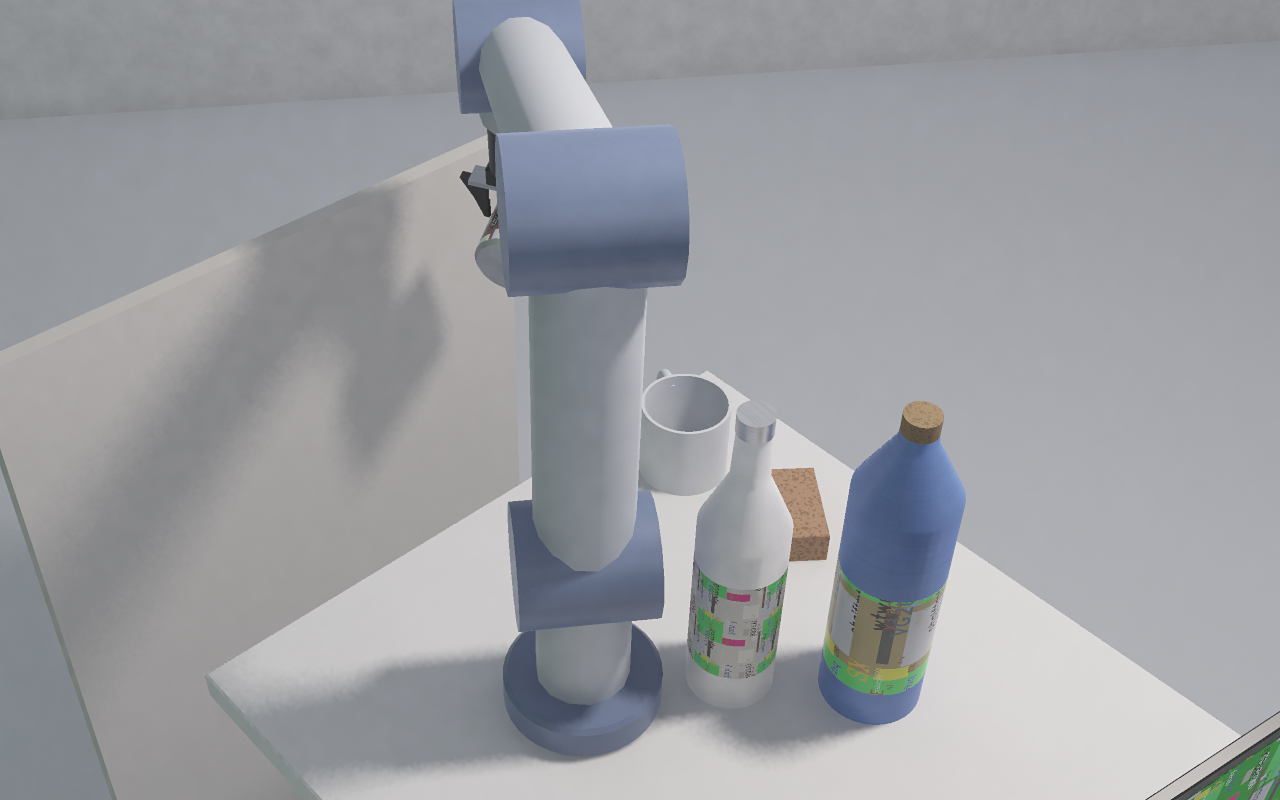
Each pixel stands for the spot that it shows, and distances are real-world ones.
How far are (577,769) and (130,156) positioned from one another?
252.8 cm

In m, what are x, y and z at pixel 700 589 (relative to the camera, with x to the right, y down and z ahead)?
(0.048, 0.151, 1.238)

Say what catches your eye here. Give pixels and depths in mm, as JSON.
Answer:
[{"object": "bottle", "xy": [739, 571], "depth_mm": 1198}]

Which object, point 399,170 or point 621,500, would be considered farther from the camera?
point 399,170

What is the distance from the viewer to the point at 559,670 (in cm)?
124.4

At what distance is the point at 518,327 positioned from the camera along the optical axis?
2.989 m

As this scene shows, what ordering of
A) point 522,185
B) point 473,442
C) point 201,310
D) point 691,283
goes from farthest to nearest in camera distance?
1. point 691,283
2. point 473,442
3. point 201,310
4. point 522,185

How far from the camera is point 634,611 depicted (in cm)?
118.1

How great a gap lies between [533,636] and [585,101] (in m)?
0.471

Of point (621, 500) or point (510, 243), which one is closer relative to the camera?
point (510, 243)

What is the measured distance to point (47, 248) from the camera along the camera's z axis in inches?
123.37

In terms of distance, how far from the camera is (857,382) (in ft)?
9.503

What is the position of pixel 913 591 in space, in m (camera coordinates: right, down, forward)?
(0.210, 0.147, 1.193)

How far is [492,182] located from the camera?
1.521 metres

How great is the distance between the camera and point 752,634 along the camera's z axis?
4.097 ft

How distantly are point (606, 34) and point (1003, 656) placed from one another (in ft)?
8.292

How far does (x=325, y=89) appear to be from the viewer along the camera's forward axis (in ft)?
11.749

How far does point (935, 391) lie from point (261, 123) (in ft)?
5.441
